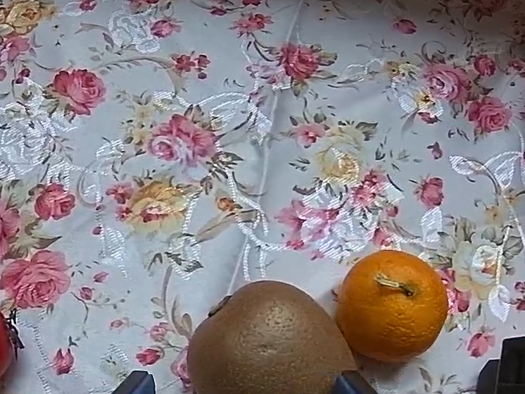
If the picture were gradually cropped from its right side, which of the loose mandarin @ 390,305 or the brown kiwi would survive longer? Answer: the brown kiwi
Would shifting the loose mandarin @ 390,305 to the right, in the camera's view, reduce its clearance from the brown kiwi? Answer: no
